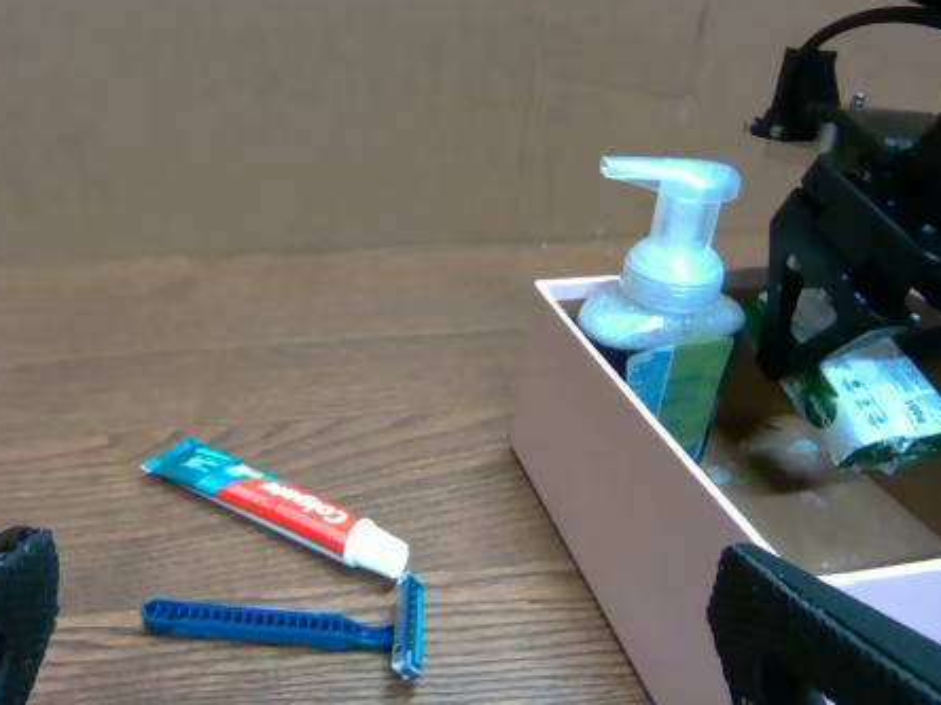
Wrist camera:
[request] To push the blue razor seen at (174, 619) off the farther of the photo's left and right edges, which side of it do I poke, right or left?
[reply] left
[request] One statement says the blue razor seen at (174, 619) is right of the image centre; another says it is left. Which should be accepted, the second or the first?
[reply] the second
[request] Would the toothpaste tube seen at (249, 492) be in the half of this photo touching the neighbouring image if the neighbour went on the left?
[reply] yes
